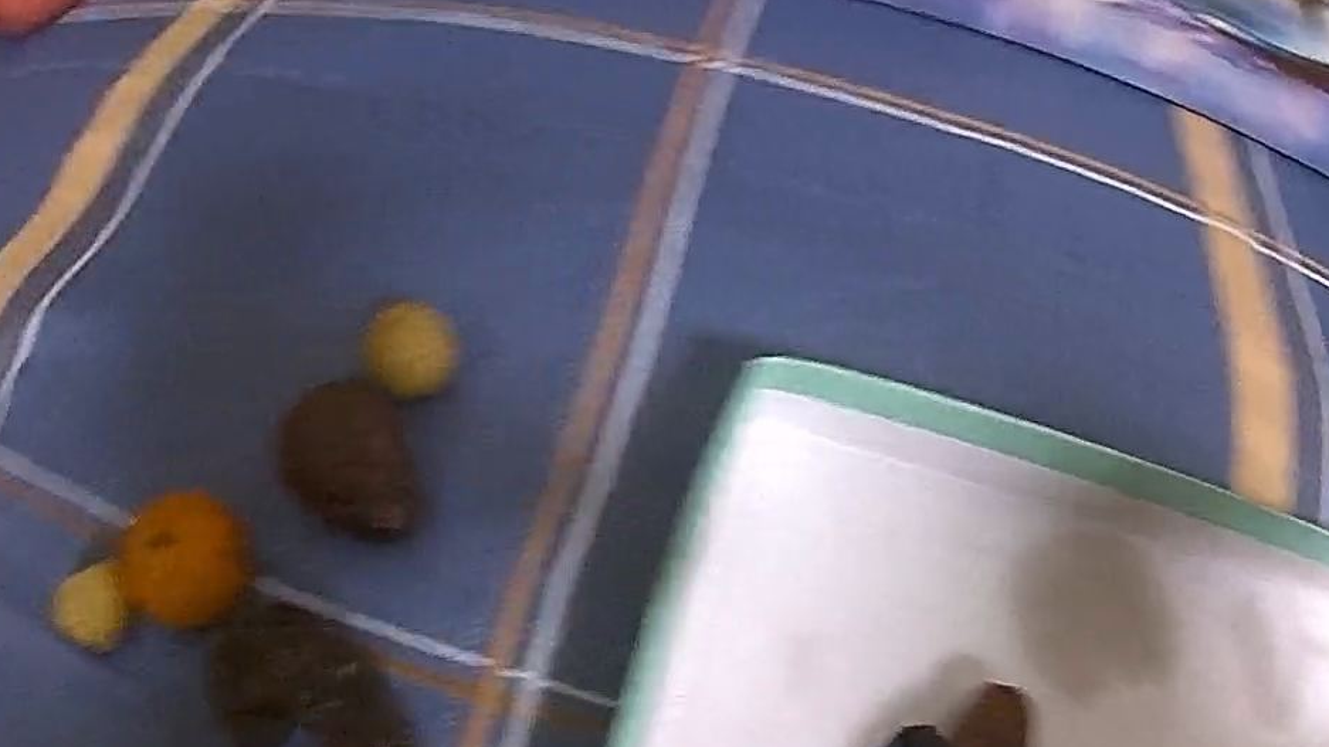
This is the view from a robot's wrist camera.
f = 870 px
If a card slides sideways across the lens and the orange at column 183, row 554 is still visible after the small yellow-brown fruit at column 412, row 349 is hidden, which side did the card come from, left or right? right
If the small yellow-brown fruit at column 412, row 349 and the orange at column 183, row 554 exchange spots in this image, where does the orange at column 183, row 554 sit relative to the small yellow-brown fruit at column 412, row 349, right or left? right
